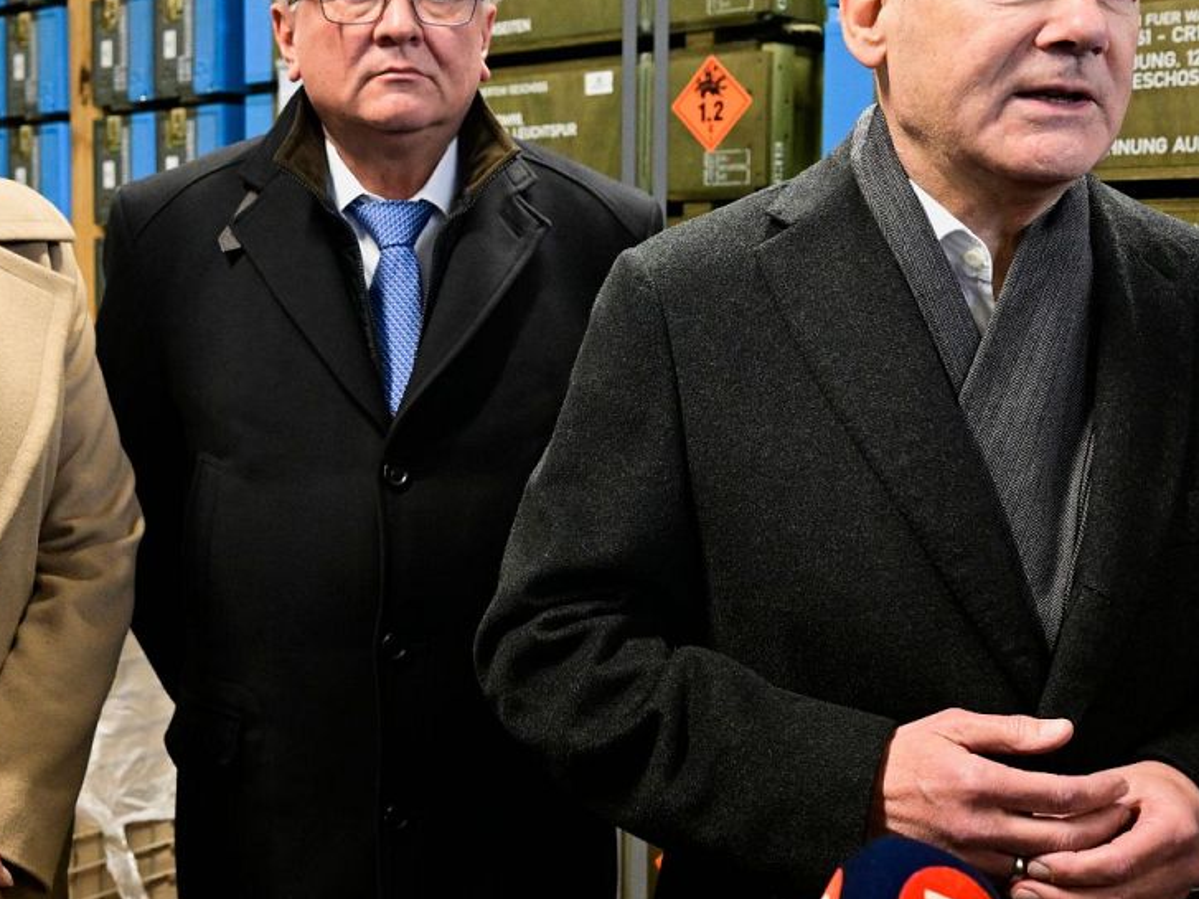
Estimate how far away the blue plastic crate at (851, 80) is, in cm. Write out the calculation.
Edges: (834, 8), (830, 153)
Physical size ≈ 25.9 cm
Apparent size = √((834 − 830)² + (153 − 8)²) = 145 px
Focal length ≈ 1620 px
Distance = focal length × physical size ÷ apparent size = 1620 × 25.9 ÷ 145 = 289.4 cm
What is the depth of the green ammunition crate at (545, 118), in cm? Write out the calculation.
Edges: (481, 93), (621, 93)
Physical size ≈ 29.1 cm
Apparent size = 621 − 481 = 140 px
Distance = focal length × physical size ÷ apparent size = 1620 × 29.1 ÷ 140 = 336.7 cm
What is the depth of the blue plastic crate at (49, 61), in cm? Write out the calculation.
Edges: (49, 6), (53, 115)
Physical size ≈ 36.4 cm
Apparent size = √((53 − 49)² + (115 − 6)²) = 109 px
Distance = focal length × physical size ÷ apparent size = 1620 × 36.4 ÷ 109 = 541.0 cm
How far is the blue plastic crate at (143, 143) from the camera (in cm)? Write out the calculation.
Edges: (143, 111), (143, 179)
Physical size ≈ 21.0 cm
Apparent size = 179 − 111 = 68 px
Distance = focal length × physical size ÷ apparent size = 1620 × 21.0 ÷ 68 = 500.3 cm
